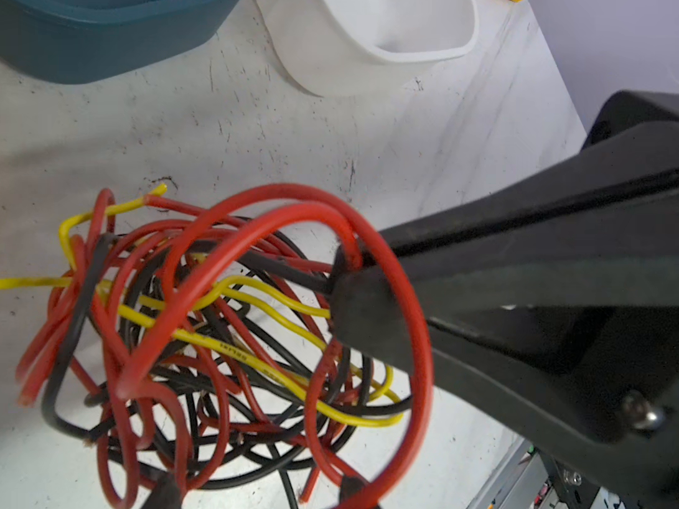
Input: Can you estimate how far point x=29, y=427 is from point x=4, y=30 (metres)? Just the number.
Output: 0.155
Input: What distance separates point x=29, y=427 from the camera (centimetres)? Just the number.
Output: 15.7
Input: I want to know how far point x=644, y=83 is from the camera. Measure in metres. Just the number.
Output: 0.607
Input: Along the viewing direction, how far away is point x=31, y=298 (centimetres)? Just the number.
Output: 16.7
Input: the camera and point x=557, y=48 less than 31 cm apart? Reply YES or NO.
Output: NO
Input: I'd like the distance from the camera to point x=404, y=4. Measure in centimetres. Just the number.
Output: 37.1
